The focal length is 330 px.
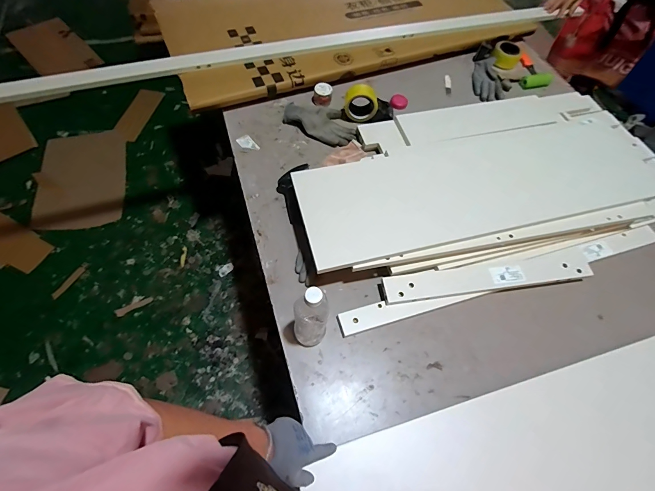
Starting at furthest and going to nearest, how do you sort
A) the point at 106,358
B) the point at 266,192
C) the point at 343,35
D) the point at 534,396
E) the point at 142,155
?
1. the point at 142,155
2. the point at 106,358
3. the point at 343,35
4. the point at 266,192
5. the point at 534,396

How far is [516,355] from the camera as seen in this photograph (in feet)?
2.293

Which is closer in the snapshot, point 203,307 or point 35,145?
point 203,307

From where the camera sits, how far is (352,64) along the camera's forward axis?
1055 millimetres

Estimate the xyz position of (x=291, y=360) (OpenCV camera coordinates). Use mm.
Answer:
(-73, 236, 671)

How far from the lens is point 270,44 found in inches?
41.09

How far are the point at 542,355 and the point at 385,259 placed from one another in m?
0.391

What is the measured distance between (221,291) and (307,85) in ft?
3.167

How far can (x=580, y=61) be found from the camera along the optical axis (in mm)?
1560

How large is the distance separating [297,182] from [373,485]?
628 millimetres

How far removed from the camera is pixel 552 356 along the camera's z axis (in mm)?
699

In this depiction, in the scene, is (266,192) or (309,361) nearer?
(309,361)

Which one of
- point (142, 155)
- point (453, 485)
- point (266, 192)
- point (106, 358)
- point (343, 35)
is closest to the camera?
point (453, 485)

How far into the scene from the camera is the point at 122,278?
1.525m

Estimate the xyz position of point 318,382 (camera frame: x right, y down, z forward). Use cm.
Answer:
(-1.8, 27.2, 65.3)

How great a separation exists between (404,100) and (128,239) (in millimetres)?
1430

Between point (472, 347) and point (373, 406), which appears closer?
point (373, 406)

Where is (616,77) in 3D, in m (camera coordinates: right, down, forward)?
(1.361, -0.792, 1.549)

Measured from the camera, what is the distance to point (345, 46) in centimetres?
107.7

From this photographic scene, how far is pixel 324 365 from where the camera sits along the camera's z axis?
26.32 inches

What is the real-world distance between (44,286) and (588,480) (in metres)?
2.011

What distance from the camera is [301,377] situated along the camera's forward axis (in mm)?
659

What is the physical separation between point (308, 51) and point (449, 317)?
909 millimetres
